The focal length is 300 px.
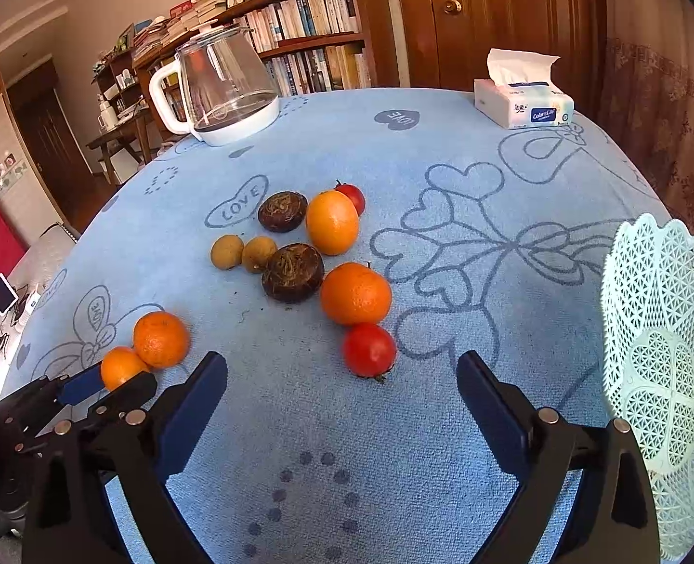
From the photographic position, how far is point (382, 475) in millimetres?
119

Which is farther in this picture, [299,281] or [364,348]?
[299,281]

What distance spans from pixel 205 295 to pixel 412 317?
0.152 m

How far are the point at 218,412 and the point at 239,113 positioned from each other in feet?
1.320

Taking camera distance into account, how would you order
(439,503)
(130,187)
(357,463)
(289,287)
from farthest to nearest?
(130,187) > (289,287) > (357,463) > (439,503)

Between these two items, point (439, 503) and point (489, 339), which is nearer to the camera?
point (439, 503)

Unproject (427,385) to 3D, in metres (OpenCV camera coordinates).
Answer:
(0.042, 0.054, 0.144)

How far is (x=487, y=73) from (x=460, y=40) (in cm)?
16.7

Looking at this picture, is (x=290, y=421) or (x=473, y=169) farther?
(x=473, y=169)

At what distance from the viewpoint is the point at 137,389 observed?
138 millimetres

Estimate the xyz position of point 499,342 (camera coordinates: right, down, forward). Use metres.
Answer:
(0.087, 0.035, 0.150)

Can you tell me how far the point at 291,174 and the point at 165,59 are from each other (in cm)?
179.3

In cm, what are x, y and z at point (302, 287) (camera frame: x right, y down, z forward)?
(-2.8, 0.4, 18.2)

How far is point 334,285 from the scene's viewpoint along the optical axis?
0.159 m

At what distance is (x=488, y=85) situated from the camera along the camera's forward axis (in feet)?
0.983

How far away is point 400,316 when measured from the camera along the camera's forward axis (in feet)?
0.569

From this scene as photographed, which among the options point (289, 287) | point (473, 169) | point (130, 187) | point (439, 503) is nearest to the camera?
point (439, 503)

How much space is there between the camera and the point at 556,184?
22.1cm

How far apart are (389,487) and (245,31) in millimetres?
540

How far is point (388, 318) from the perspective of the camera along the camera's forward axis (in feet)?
0.571

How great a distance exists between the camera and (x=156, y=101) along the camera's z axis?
1.124ft

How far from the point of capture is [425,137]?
0.989ft

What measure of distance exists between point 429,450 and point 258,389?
0.099 metres
